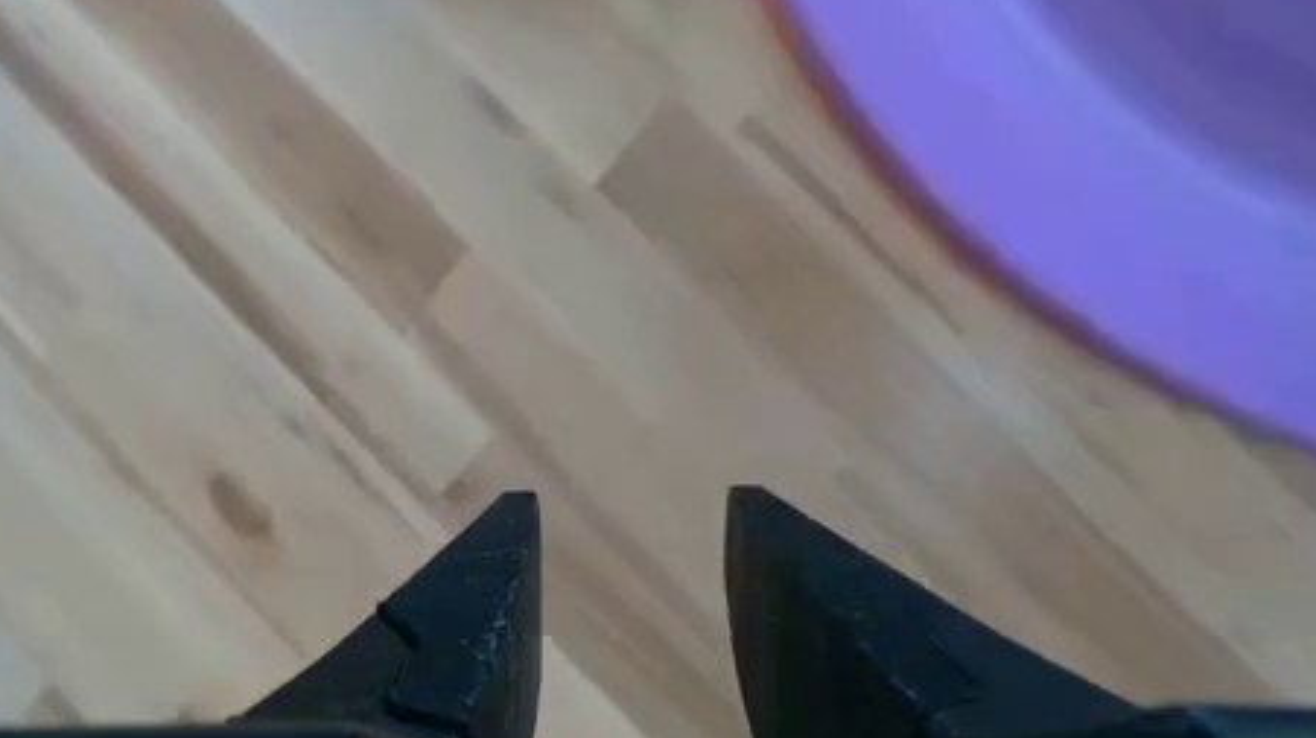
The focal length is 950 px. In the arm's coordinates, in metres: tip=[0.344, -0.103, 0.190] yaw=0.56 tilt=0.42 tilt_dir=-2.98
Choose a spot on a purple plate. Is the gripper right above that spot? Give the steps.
Purple plate: pixel (1142, 135)
Going straight down, the gripper lands at: (829, 313)
Gap right in the image ≈ 0.078 m
Gap up in the image ≈ 0.053 m
Image right, in the arm's axes = (cos(yaw), sin(yaw)) = (cos(0.56), sin(0.56)) = (0.847, 0.531)
Image up, in the arm's axes = (-sin(yaw), cos(yaw)) = (-0.531, 0.847)
Move = gap right × image right + gap up × image up = 0.078 × (0.847, 0.531) + 0.053 × (-0.531, 0.847) = (0.038, 0.086) m
Goal = tip + move = (0.344, -0.103) + (0.038, 0.086) = (0.382, -0.017) m
Distance to move = √(0.038² + 0.086²) = 0.094 m
Lined up (within 0.02 m)? 0.094 ≥ 0.02, so no
